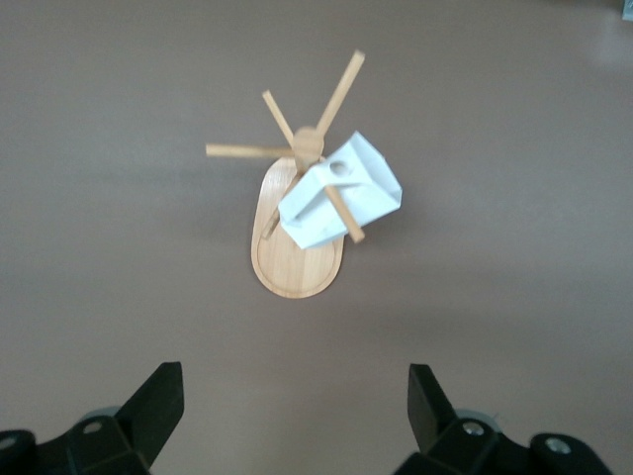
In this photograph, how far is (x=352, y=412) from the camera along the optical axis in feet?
2.030

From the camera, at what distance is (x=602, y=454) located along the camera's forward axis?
0.638m

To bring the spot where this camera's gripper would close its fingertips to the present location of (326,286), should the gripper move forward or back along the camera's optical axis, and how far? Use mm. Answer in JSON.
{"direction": "forward", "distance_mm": 426}

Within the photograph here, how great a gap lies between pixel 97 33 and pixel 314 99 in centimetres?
32.9

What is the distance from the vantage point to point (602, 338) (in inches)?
24.47

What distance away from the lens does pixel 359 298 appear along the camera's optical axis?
602 mm

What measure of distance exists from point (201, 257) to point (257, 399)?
0.243 metres

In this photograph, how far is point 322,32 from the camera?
0.566 meters

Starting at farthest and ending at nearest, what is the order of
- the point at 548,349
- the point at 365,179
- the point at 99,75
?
1. the point at 548,349
2. the point at 99,75
3. the point at 365,179

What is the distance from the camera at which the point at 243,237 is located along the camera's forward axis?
58.8 centimetres

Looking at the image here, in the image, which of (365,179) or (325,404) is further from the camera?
(325,404)

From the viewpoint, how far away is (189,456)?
618mm

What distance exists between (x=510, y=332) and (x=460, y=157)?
0.291m

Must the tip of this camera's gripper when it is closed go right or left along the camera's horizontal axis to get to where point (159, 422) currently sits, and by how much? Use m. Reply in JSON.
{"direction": "left", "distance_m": 0.044}

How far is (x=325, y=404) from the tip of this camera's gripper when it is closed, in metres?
0.494

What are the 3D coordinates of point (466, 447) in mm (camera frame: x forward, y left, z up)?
(97, -37, -53)

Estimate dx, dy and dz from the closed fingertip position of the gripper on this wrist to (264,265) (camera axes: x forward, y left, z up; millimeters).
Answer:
(420, 73, 26)

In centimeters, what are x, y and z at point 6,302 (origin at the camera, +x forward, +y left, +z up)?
(58.4, 48.1, -9.3)

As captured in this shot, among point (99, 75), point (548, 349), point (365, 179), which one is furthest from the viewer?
point (548, 349)

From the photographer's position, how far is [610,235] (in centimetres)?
60.7

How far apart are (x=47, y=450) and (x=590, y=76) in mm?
756

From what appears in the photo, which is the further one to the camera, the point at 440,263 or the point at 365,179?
the point at 440,263

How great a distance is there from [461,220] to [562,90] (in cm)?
25.2

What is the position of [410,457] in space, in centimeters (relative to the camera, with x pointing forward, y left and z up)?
(8.7, -2.1, -4.9)

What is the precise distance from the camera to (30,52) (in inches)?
21.80

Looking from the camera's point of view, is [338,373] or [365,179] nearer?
[365,179]

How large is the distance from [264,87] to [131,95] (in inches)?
7.79
